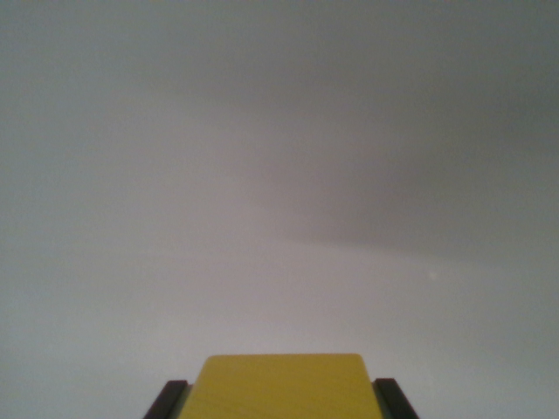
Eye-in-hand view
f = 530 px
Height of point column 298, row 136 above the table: 0.0 centimetres
